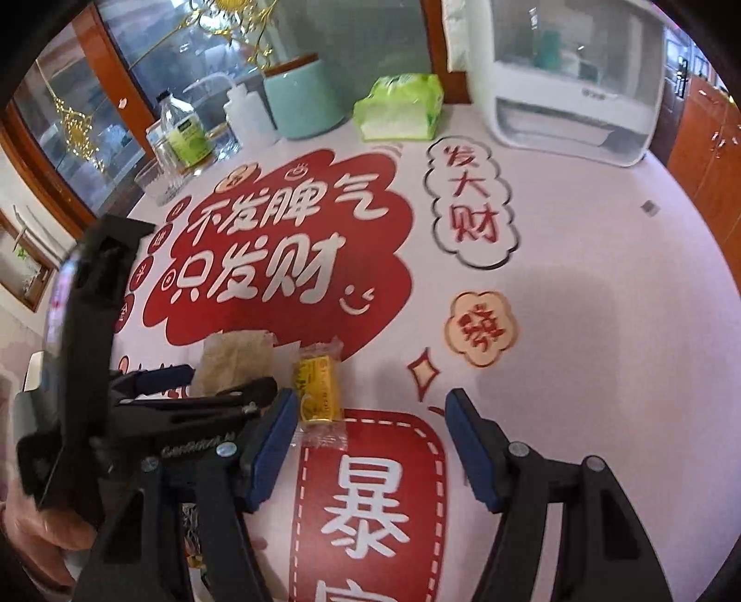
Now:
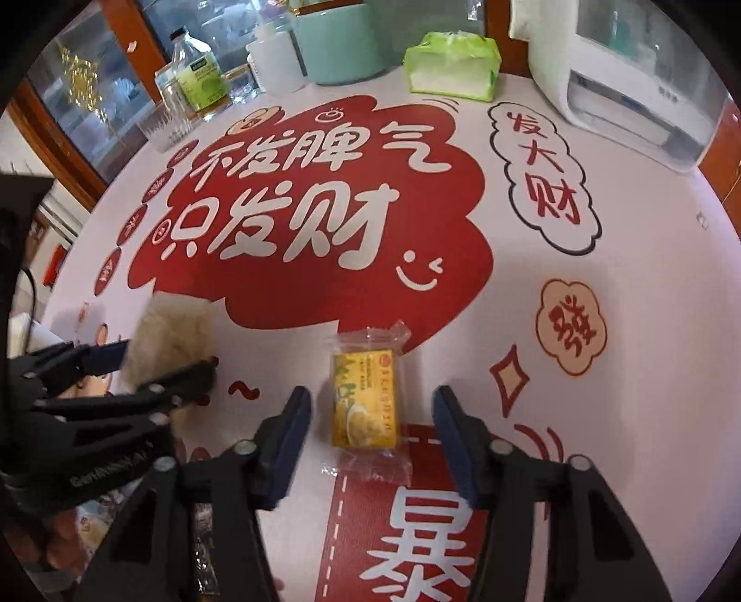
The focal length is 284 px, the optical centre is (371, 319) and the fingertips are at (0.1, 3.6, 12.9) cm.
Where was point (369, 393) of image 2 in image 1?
[313, 385]
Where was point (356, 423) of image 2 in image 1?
[306, 406]
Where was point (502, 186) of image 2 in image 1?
[428, 221]
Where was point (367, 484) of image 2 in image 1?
[319, 453]
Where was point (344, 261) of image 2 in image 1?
[304, 298]
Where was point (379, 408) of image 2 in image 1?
[320, 395]
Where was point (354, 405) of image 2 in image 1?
[305, 394]
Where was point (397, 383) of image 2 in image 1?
[334, 379]
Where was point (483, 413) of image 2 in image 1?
[402, 399]
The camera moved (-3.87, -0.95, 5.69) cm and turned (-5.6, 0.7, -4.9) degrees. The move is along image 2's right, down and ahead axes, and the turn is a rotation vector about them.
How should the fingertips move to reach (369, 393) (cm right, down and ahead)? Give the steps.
In image 1: (313, 385)
Lens distortion: small
Corrected for the turn = (313, 385) rotated by (5.6, -0.7, 4.9) degrees = (306, 351)
Parallax in x = 306 − 369 = -63 px
Pixels from centre = 306 − 371 = -65 px
Depth = (focal length × move right − pixels from centre × move ahead) / parallax = (284 × (-3.87) − (-65) × 5.69) / (-63) = (-1099.08 − (-369.85)) / (-63) = -729.23 / (-63) = 11.6 cm
Right of the camera = (x − centre x) × depth / focal length = (369 − 371) × 11.6 / 284 = -0.1 cm
Down from the camera = (y − centre y) × depth / focal length = (393 − 319) × 11.6 / 284 = 3.0 cm
Offset = (right, down, depth) − fingertips = (-0.1, 3.0, 11.6) − (0.1, 3.6, 12.9) = (-0.2, -0.6, -1.3) cm
Would closing now pinch that exact spot? yes
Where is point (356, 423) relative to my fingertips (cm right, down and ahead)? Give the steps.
In image 1: (306, 406)
Lens distortion: small
Corrected for the turn = (306, 406) rotated by (5.6, -0.7, 4.9) degrees = (298, 371)
Parallax in x = 298 − 356 = -58 px
Pixels from centre = 298 − 371 = -73 px
Depth = (focal length × move right − pixels from centre × move ahead) / parallax = (284 × (-3.87) − (-73) × 5.69) / (-58) = (-1099.08 − (-415.37)) / (-58) = -683.71 / (-58) = 11.8 cm
Right of the camera ≈ -0.7 cm
Down from the camera ≈ 4.6 cm
Offset = (right, down, depth) − fingertips = (-0.7, 4.6, 11.8) − (0.1, 3.6, 12.9) = (-0.8, 1.0, -1.1) cm
Would closing now pinch that exact spot? yes
